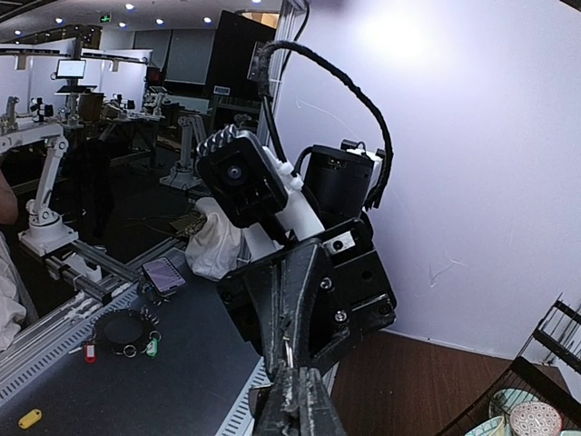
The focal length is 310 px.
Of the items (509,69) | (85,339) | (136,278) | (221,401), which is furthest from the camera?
(136,278)

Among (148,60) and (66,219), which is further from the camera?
(148,60)

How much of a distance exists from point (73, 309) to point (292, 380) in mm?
711

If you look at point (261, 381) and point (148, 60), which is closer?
point (261, 381)

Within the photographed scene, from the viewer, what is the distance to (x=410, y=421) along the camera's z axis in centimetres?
47.4

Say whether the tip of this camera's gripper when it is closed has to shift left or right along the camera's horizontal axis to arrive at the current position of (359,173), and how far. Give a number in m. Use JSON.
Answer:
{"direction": "right", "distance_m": 0.051}

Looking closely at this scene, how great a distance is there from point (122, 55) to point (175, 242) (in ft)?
11.62

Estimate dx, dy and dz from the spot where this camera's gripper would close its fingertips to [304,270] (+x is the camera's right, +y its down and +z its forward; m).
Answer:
(0.003, -0.028, 0.057)

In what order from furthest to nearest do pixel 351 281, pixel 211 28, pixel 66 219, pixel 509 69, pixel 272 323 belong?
pixel 211 28, pixel 66 219, pixel 509 69, pixel 351 281, pixel 272 323

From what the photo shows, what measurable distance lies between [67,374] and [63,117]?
9.596 ft

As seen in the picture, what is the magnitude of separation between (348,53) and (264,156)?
0.58m

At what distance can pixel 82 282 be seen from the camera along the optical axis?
0.62 m

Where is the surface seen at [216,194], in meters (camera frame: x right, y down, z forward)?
(-0.042, -0.011, 0.163)

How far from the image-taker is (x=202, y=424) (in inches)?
16.14

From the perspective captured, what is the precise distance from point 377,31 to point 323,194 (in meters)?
0.55

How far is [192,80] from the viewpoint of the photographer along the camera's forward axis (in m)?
5.38

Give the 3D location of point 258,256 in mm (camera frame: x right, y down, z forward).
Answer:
(-24, 27, 203)

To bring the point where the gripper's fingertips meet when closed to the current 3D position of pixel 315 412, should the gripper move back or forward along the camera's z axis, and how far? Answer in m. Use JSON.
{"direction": "back", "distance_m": 0.027}

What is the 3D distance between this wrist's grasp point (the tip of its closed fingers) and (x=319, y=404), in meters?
0.03

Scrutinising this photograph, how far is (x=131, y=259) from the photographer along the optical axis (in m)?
1.88

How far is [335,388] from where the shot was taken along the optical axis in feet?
1.78

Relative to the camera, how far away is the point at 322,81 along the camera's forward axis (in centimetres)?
65.8

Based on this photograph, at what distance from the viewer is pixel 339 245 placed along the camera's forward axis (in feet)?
0.61

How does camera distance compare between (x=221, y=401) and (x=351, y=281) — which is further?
(x=221, y=401)

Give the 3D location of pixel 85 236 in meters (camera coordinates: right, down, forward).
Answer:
(-1.557, 0.156, 1.940)

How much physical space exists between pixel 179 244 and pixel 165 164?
3.26m

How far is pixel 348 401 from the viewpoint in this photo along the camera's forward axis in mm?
512
